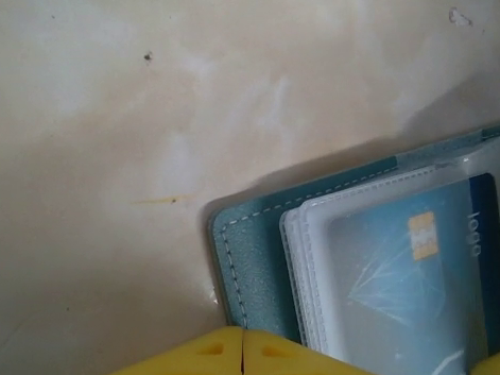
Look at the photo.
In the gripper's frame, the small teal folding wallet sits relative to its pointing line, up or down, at two centimetres up.
